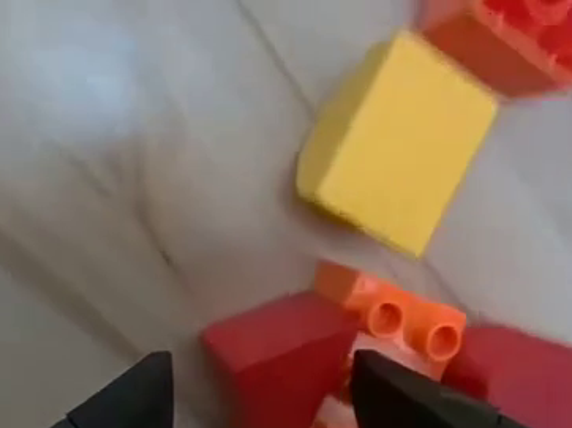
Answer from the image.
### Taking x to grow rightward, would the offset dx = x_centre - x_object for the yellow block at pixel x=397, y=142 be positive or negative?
Negative.

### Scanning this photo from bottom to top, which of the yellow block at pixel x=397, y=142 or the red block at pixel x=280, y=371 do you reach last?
The yellow block.

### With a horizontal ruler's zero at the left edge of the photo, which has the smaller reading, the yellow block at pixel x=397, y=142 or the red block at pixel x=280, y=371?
The red block.

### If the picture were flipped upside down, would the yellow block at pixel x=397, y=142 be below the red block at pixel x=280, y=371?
Yes.

